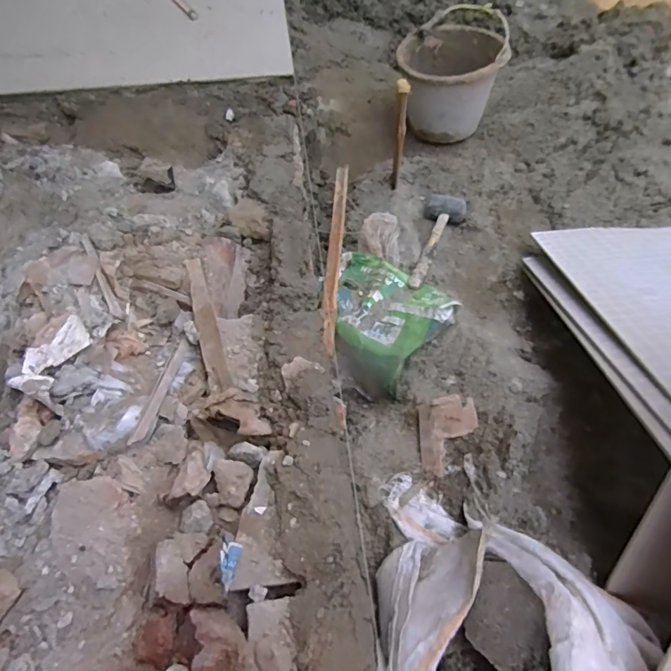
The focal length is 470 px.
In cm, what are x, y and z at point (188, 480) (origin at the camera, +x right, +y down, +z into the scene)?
(-22.2, 21.8, 70.9)

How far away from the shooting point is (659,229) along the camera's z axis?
39.33 inches

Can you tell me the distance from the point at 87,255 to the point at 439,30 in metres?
1.00

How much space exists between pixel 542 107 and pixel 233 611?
1.28m

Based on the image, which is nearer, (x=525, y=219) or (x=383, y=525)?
(x=383, y=525)

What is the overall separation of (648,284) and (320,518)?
66.9 cm

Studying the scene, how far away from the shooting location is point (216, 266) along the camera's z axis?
0.93 m

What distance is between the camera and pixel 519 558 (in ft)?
2.04

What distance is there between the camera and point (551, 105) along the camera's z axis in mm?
1160

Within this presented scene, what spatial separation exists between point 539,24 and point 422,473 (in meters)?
1.75

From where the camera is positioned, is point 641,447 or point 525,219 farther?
point 525,219

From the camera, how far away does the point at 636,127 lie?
1047mm

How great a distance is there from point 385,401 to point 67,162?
0.89 meters

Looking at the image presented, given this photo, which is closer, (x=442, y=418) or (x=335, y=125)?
(x=442, y=418)

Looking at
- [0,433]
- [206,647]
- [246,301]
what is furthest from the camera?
[246,301]

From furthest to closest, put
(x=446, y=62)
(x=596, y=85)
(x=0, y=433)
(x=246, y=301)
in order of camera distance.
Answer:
(x=446, y=62) > (x=596, y=85) > (x=246, y=301) > (x=0, y=433)

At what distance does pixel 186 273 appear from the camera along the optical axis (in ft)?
3.03

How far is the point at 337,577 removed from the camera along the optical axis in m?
0.64

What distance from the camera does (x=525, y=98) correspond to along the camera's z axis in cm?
121.5

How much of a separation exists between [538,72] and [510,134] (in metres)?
0.20

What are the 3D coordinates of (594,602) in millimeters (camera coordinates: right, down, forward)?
(326, 336, 592)

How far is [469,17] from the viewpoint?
159.9cm

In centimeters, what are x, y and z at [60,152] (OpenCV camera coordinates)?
(-64.3, -42.7, 110.0)
